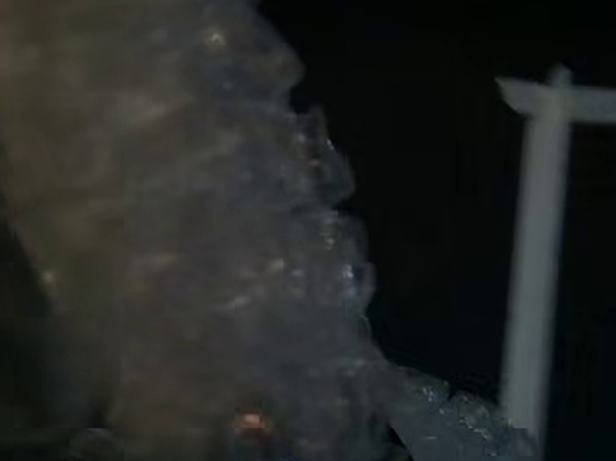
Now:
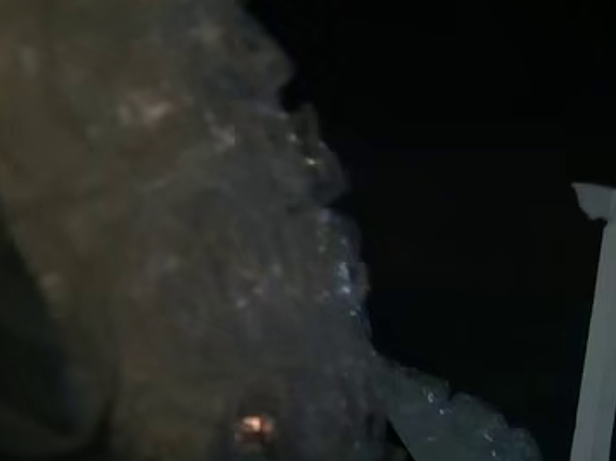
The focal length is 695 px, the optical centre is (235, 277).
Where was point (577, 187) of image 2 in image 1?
[499, 81]
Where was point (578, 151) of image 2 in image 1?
[496, 46]
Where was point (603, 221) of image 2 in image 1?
[527, 116]
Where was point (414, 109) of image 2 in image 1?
[331, 11]
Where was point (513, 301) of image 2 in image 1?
[436, 197]
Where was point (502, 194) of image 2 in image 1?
[421, 90]
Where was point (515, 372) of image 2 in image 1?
[440, 267]
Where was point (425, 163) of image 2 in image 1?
[342, 62]
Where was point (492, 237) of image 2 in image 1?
[412, 133]
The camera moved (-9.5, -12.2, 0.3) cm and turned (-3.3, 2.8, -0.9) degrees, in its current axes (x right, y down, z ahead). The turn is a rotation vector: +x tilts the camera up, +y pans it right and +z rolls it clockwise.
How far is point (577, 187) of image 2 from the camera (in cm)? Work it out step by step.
Match in image 1: (499, 81)
Lens distortion: small
Corrected for the turn = (499, 81) rotated by (3.3, -2.8, 0.9) degrees = (468, 45)
Shift in y = 45 - 187 = -142 px
Pixels from centre = 45 - 277 = -232 px
Depth = (focal length * move down - pixels from centre * move ahead) / shift = (695 * (-12.2) - (-232) * 0.3) / (-142) = (-8479 - (-69.6)) / (-142) = -8409.4 / (-142) = 59.2 cm
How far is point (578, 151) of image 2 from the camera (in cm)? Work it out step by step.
Match in image 1: (496, 46)
Lens distortion: small
Corrected for the turn = (496, 46) rotated by (3.3, -2.8, 0.9) degrees = (467, 9)
Shift in y = 9 - 151 = -142 px
Pixels from centre = 9 - 277 = -268 px
Depth = (focal length * move down - pixels from centre * move ahead) / shift = (695 * (-12.2) - (-268) * 0.3) / (-142) = (-8479 - (-80.4)) / (-142) = -8398.6 / (-142) = 59.1 cm
